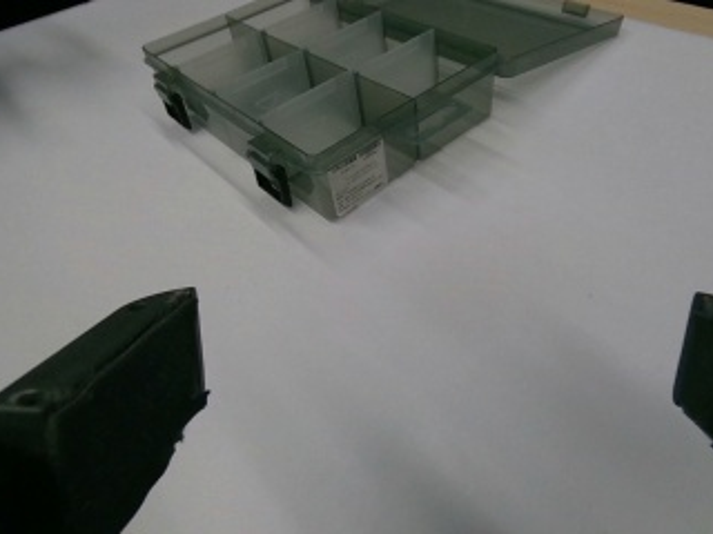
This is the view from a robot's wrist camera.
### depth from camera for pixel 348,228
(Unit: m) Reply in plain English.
0.244 metres or so.

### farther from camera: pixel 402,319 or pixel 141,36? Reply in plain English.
Pixel 141,36 is farther.

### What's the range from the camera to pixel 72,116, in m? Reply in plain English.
Close to 0.376 metres.

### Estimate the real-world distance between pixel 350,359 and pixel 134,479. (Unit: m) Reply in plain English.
approx 0.126 metres

